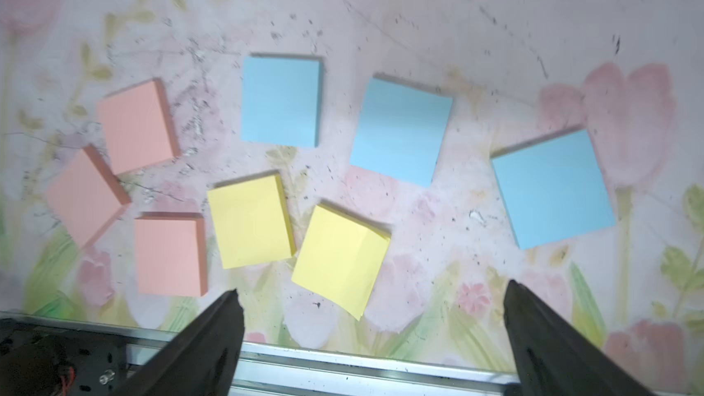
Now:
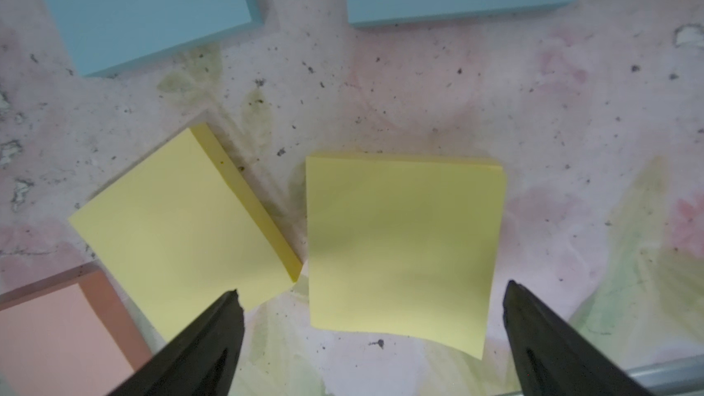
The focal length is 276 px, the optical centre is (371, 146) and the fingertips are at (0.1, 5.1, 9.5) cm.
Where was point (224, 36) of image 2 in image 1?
[301, 146]
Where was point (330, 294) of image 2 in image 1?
[304, 268]
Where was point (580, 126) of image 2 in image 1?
[428, 234]
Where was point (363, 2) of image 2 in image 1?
[356, 157]
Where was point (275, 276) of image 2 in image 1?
[284, 250]
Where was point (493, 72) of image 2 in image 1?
[399, 199]
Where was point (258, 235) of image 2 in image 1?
[283, 230]
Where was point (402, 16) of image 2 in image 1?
[368, 169]
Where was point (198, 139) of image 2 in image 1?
[276, 181]
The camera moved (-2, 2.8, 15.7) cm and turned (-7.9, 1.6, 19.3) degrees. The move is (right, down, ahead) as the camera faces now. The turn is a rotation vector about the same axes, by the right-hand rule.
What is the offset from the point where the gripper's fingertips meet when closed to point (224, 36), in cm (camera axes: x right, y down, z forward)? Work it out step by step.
In image 1: (301, 146)
Lens distortion: small
With the camera's turn undone = (301, 146) rotated by (7.9, -1.6, -19.3) degrees = (290, 133)
Disparity in y = 133 - 36 = 97 px
Pixels from centre = 133 - 146 = -13 px
Depth = (focal length * move down - pixels from centre * move ahead) / disparity = (276 * 2.8 - (-13) * 15.7) / 97 = (772.8 - (-204.1)) / 97 = 976.9 / 97 = 10.1 cm
Right of the camera ~ -5.4 cm
Down from the camera ~ -3.8 cm
Offset = (right, down, depth) - fingertips = (-5.4, -3.8, 10.1) - (0.1, 5.1, 9.5) = (-5.5, -8.9, 0.6) cm
Between the fingers? no
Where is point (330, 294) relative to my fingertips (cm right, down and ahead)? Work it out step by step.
In image 1: (304, 268)
Lens distortion: small, but non-square pixels can throw off triangulation
Estimated depth ~ 12.4 cm
Right of the camera ~ -1.9 cm
Down from the camera ~ 6.2 cm
Offset = (right, down, depth) - fingertips = (-1.9, 6.2, 12.4) - (0.1, 5.1, 9.5) = (-2.0, 1.1, 2.9) cm
Between the fingers? no
